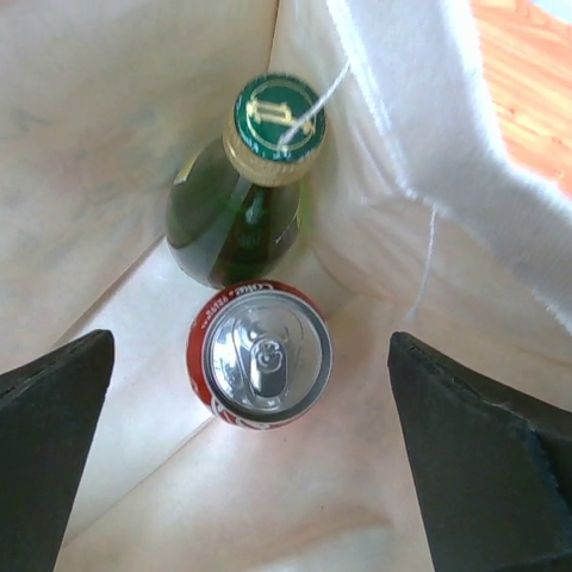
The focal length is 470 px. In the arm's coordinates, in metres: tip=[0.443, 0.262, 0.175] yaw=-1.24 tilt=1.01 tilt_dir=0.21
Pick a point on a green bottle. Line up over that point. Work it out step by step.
Green bottle: at (257, 221)
Where the gripper would land: (234, 344)
Error right in the image ≈ 0.007 m
Error up in the image ≈ 0.047 m
Image right, in the arm's axes = (cos(yaw), sin(yaw)) = (cos(-1.24), sin(-1.24)) = (0.325, -0.946)
Image up, in the arm's axes = (-sin(yaw), cos(yaw)) = (0.946, 0.325)
Move = error right · image right + error up · image up = 0.007 · (0.325, -0.946) + 0.047 · (0.946, 0.325) = (0.047, 0.009) m
New position = tip + move = (0.443, 0.262) + (0.047, 0.009) = (0.490, 0.271) m
Distance to move = √(0.047² + 0.009²) = 0.048 m
Lined up already (within 0.02 m)? 0.048 ≥ 0.02, so no
